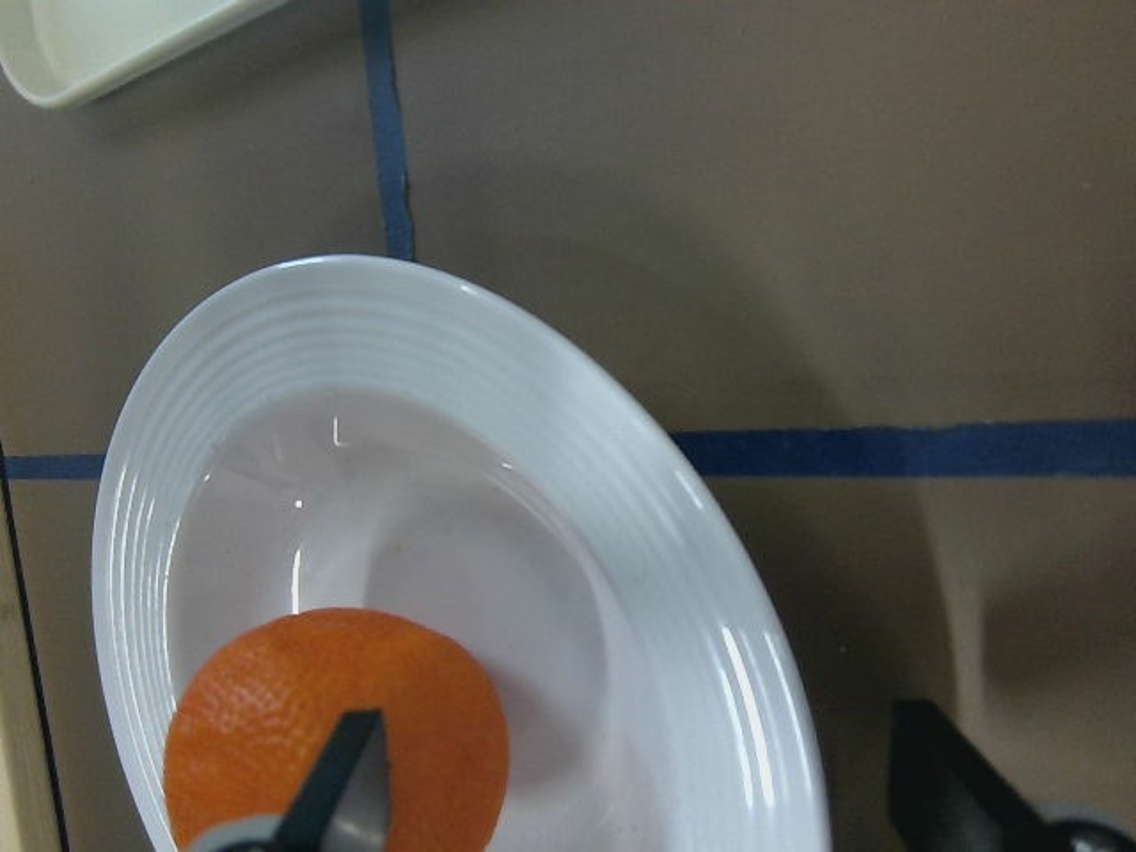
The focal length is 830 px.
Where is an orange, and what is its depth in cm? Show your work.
Location: (258, 710)
Opposite edges: (172, 726), (507, 732)
Span in the image = sqrt((507 - 172)^2 + (732 - 726)^2) = 335 px
True span: about 7.3 cm
Depth = focal length * true span / span in the image = 830 * 7.3 / 335 = 18.1 cm
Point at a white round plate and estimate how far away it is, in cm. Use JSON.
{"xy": [357, 433], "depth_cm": 20.5}
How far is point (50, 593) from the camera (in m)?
0.342
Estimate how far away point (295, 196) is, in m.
0.235
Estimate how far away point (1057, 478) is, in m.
0.145
